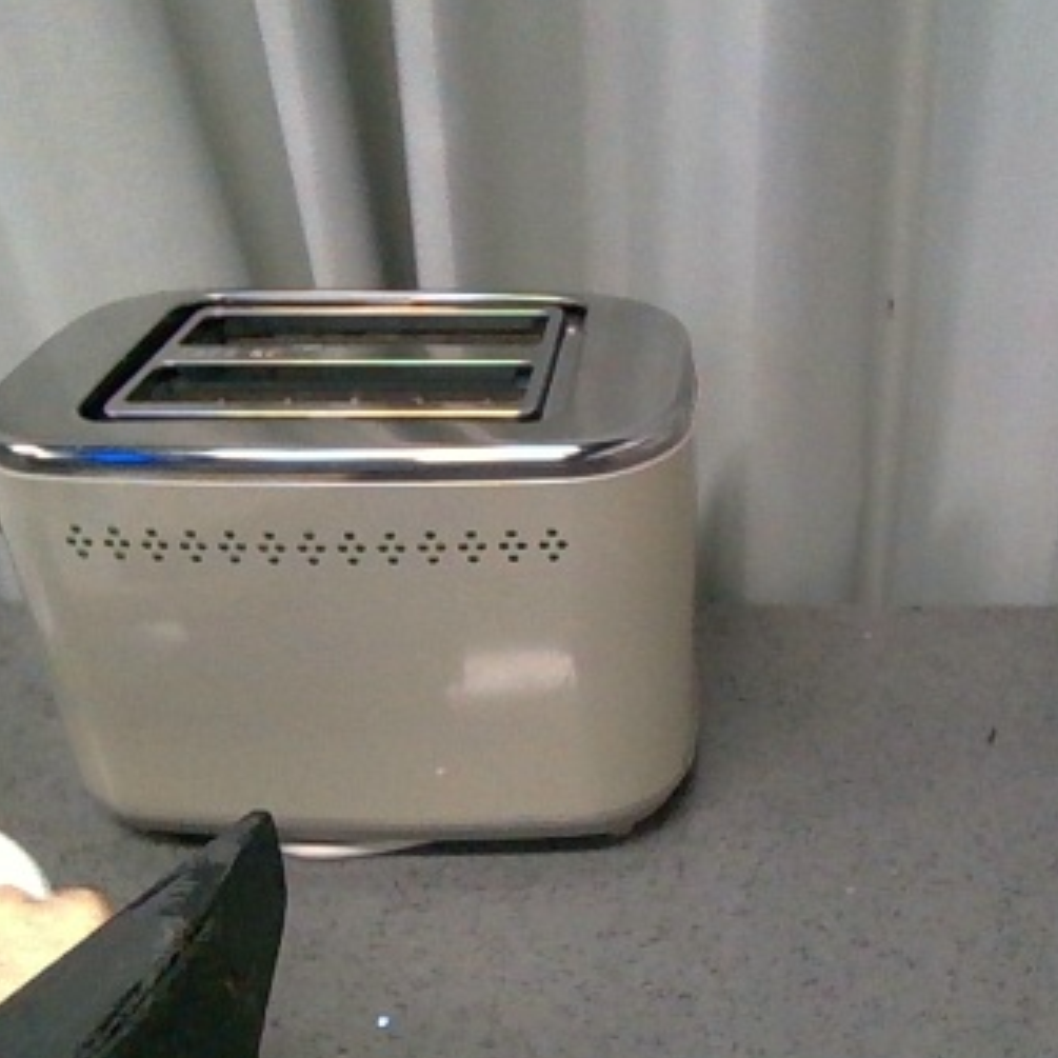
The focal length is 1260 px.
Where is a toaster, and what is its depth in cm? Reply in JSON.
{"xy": [358, 547], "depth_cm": 42.1}
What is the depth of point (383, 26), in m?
0.57
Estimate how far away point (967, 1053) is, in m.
0.42
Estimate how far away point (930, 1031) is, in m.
0.43
